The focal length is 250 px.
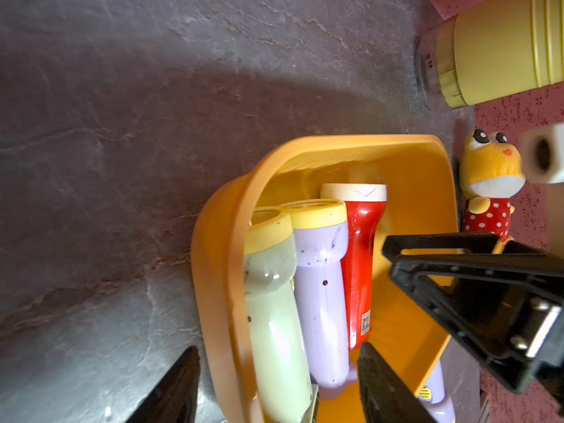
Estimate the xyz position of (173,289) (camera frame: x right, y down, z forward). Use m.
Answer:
(-0.057, 0.039, 0.132)

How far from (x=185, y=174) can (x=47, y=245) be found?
0.212 feet

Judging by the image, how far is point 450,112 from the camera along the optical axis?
44.6 cm

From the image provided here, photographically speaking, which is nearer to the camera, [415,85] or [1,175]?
[1,175]

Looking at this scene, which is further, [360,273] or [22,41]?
[360,273]

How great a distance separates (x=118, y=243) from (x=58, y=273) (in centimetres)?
2.3

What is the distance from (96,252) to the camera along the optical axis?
111mm

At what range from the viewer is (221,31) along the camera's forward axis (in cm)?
15.4

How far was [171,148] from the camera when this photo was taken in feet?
0.435

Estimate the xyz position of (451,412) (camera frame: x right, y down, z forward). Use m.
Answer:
(0.194, 0.216, 0.290)

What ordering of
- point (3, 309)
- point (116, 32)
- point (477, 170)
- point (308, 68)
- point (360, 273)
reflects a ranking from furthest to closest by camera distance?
point (477, 170) → point (308, 68) → point (360, 273) → point (116, 32) → point (3, 309)

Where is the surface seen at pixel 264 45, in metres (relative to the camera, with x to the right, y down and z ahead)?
(-0.012, -0.108, 0.176)

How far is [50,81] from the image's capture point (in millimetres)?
102

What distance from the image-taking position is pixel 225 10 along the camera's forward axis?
0.156 metres

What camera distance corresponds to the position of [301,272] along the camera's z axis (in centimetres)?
15.0

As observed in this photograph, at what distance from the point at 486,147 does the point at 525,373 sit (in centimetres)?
40.0

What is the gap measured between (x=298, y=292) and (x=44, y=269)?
12.0cm

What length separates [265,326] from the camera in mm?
125

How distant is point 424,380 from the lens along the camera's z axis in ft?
0.589

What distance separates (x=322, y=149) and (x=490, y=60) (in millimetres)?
319

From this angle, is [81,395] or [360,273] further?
[360,273]

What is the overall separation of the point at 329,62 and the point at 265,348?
217mm

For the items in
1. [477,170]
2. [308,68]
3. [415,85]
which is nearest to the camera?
[308,68]
